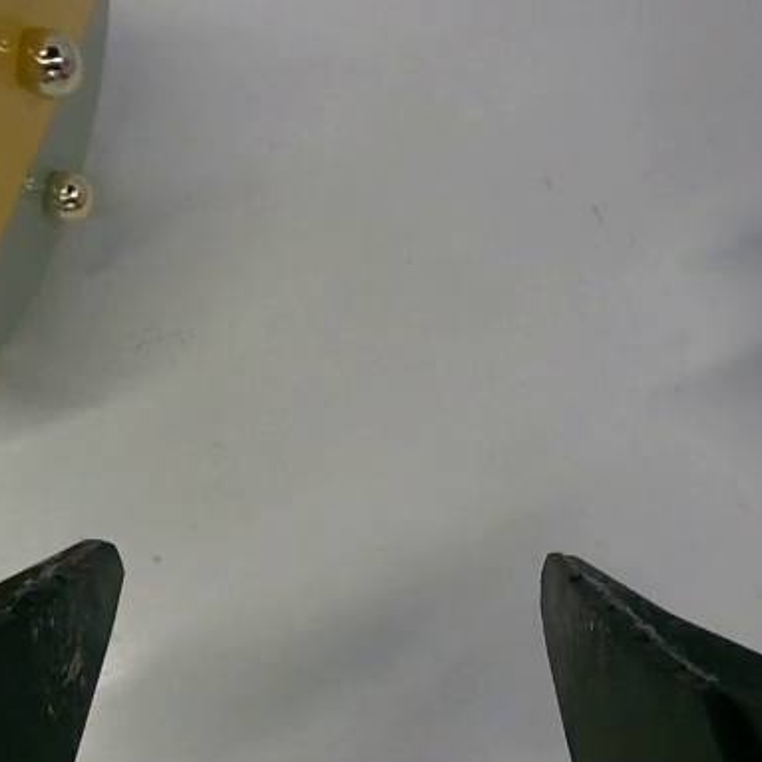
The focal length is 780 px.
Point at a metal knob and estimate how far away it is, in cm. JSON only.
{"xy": [48, 54], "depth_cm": 26.4}
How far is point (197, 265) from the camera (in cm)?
41.5
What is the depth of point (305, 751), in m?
0.36
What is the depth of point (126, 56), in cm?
43.7
